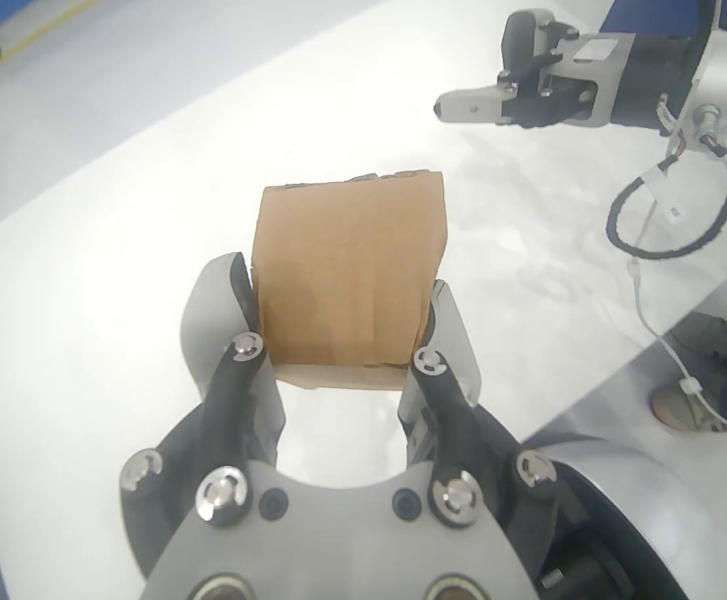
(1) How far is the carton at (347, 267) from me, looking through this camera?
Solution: 0.117 meters.
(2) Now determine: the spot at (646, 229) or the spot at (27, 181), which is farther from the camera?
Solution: The spot at (27, 181).
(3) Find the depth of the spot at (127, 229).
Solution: 0.392 meters.
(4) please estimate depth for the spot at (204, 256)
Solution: 0.371 meters.
